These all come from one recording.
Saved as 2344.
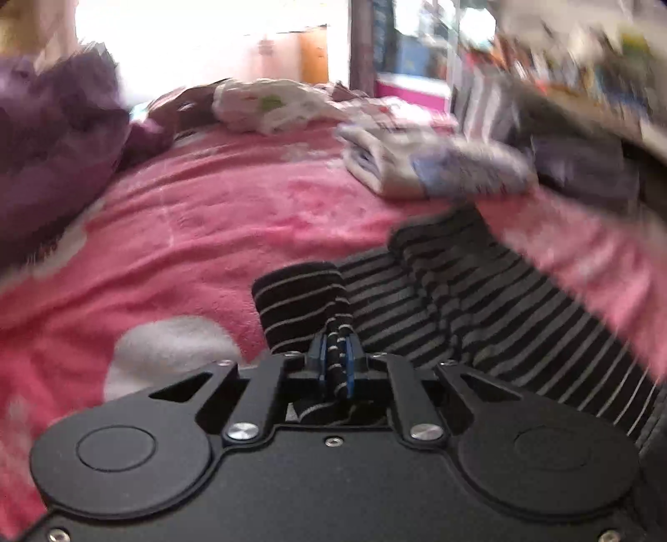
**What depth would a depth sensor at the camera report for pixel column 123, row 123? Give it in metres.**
about 0.384 m

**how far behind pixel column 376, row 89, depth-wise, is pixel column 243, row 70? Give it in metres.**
about 0.748 m

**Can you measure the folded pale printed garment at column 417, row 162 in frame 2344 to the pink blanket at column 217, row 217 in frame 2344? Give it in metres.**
about 0.217 m

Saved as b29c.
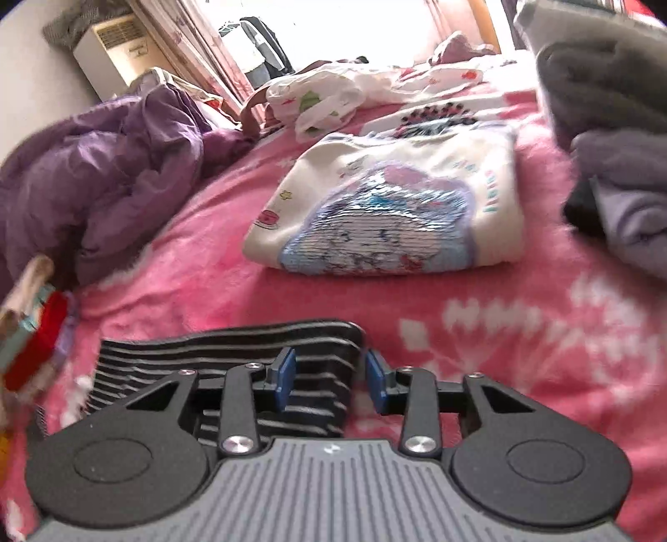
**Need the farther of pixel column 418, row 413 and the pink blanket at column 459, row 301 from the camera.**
the pink blanket at column 459, row 301

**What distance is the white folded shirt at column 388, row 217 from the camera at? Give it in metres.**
about 0.191 m

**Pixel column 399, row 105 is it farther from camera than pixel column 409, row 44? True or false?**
false

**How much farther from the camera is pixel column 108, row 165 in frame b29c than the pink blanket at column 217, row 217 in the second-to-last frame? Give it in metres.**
0.219 m

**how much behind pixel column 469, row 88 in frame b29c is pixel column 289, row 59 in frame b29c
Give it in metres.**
about 1.970 m

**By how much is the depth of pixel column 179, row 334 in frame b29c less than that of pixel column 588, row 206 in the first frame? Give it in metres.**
0.059 m

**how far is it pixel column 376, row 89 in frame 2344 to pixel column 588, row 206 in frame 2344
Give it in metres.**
about 1.929 m

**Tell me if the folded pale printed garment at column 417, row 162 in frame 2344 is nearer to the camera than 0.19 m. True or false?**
false

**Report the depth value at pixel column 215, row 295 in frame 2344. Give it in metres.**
about 0.199 m

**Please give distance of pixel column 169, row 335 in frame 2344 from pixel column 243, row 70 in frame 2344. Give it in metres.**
about 3.321 m

